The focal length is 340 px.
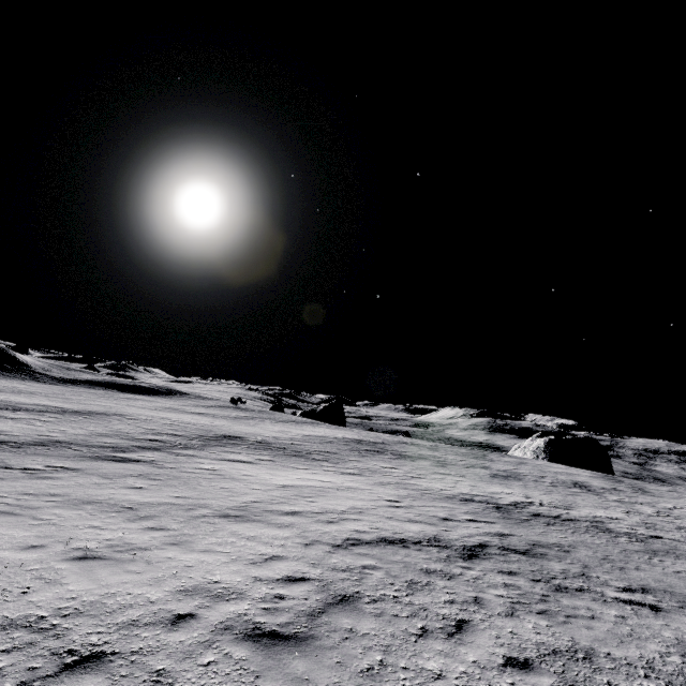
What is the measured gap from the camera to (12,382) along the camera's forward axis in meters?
52.4

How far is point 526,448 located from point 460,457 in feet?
90.9

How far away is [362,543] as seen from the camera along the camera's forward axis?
31.5ft

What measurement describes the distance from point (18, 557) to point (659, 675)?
448 inches

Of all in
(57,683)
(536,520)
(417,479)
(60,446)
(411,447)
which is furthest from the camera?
(411,447)

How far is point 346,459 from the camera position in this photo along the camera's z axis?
27.4 meters

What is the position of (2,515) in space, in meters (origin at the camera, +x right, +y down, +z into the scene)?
(-8.28, 4.18, 8.34)

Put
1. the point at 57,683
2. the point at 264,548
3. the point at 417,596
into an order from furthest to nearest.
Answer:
1. the point at 264,548
2. the point at 417,596
3. the point at 57,683

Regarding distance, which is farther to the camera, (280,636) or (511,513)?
(511,513)

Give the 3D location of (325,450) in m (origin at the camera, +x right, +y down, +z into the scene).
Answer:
(-1.57, 9.53, 30.36)

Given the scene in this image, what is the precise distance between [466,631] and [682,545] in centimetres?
1628

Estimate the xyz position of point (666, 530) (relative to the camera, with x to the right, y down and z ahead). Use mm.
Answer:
(16945, 9807, 17984)

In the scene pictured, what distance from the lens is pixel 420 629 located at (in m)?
5.88

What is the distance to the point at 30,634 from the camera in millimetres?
4535

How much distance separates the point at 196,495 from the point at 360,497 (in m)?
6.84

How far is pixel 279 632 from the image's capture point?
5258 millimetres

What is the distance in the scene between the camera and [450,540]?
11.0 metres

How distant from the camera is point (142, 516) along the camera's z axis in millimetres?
9484

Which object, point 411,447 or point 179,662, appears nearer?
point 179,662

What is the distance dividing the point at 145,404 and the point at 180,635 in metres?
51.7

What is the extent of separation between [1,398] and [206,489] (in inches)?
1321

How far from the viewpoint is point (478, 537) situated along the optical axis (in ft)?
38.8

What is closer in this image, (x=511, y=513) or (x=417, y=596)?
(x=417, y=596)
